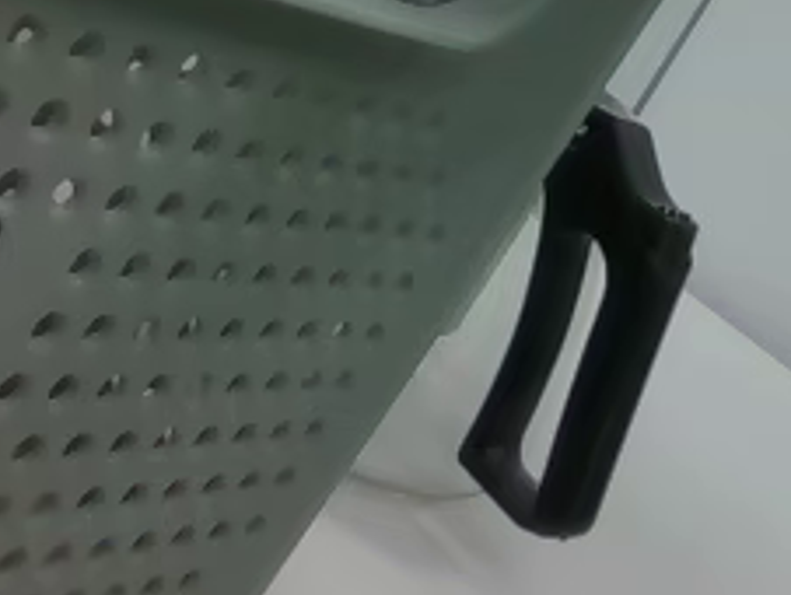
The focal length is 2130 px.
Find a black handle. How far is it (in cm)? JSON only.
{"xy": [603, 187], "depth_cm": 54.5}
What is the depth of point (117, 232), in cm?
28.6
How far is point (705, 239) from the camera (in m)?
0.998
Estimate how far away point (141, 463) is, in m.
0.325
